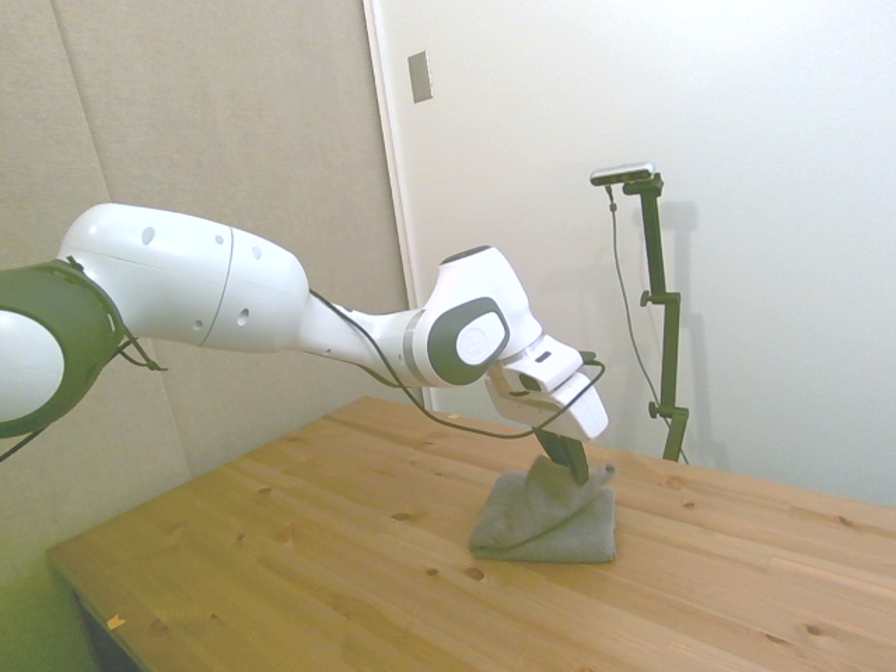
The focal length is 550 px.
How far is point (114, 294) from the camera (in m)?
0.41
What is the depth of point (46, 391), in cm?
34.4
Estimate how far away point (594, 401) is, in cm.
63.3
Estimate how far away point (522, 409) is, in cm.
73.8
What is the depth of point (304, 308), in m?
0.51
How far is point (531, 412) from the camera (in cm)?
72.2
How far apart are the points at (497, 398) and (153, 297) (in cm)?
48.2
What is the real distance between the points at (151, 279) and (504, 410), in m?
0.50
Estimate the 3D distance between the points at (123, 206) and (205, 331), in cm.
11.2
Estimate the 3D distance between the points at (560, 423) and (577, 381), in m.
0.07
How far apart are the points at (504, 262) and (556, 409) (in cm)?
18.6
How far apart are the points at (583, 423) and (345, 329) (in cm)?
29.2
